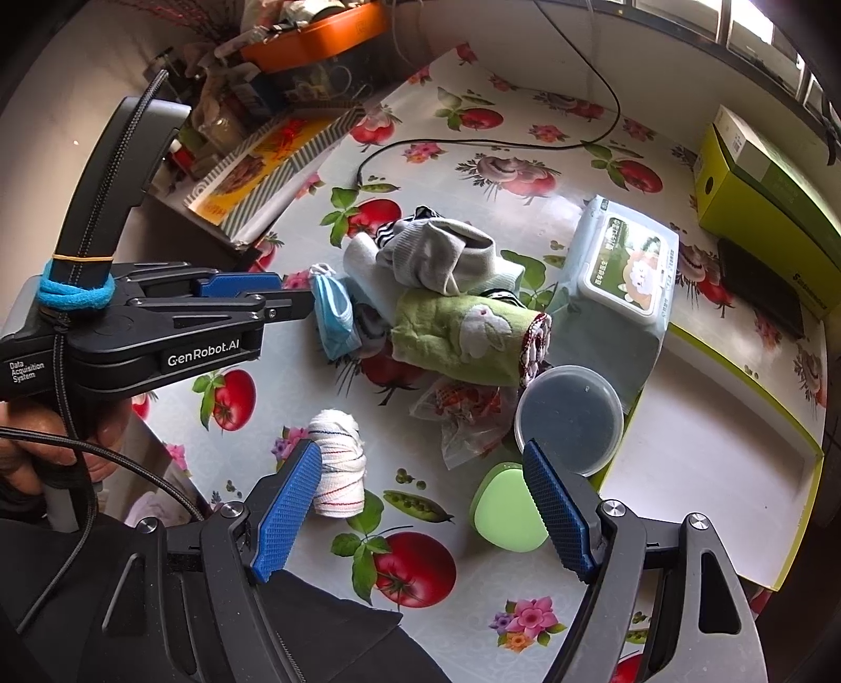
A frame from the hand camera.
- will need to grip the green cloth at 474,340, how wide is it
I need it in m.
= 0.058
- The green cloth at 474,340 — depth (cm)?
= 20.8
